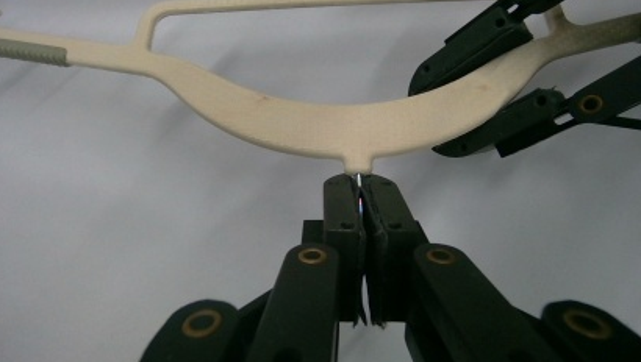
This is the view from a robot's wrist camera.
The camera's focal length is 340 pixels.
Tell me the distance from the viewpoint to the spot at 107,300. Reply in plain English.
Depth: 13 cm.
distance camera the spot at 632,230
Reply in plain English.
That's 13 cm.
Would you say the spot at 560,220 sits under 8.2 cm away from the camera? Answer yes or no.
no
